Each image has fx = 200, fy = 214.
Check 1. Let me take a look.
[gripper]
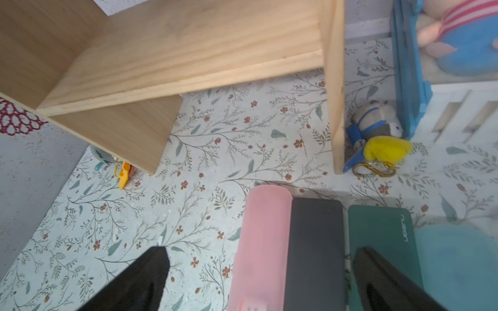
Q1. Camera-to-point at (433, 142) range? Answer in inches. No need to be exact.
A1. 11

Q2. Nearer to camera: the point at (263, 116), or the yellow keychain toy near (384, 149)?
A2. yellow keychain toy near (384, 149)

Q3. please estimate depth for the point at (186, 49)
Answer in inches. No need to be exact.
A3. 8

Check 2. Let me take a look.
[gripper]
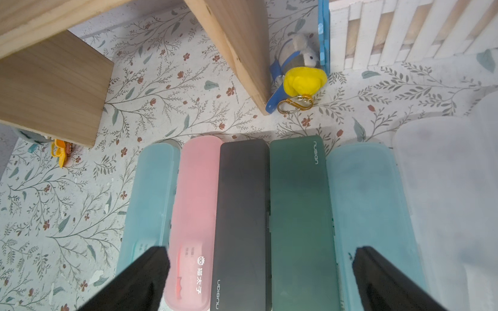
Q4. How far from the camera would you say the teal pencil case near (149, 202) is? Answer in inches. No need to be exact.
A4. 13

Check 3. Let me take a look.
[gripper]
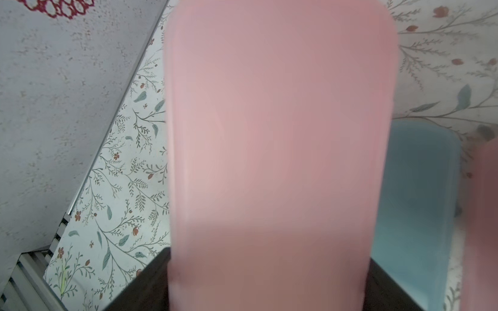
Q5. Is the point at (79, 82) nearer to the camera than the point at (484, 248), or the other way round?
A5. point at (484, 248)

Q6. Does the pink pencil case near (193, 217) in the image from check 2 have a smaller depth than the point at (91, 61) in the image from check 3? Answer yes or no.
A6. Yes.

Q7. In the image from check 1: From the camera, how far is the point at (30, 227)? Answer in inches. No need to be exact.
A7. 23

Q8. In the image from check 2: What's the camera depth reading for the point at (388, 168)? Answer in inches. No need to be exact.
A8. 9

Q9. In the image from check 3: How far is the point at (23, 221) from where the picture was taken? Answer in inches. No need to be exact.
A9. 17

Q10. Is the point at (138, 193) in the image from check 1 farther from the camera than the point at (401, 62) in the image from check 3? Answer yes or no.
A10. Yes.

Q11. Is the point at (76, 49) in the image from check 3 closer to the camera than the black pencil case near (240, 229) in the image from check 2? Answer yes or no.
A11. No.

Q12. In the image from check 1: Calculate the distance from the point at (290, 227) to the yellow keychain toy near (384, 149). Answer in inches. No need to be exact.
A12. 6

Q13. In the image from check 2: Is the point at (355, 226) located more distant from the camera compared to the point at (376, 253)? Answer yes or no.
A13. Yes.

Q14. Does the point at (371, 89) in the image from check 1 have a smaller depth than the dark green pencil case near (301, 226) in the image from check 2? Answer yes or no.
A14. No.

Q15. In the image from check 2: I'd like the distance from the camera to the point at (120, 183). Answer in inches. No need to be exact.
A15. 15

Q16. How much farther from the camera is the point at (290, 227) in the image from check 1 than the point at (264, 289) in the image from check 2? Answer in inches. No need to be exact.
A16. 2

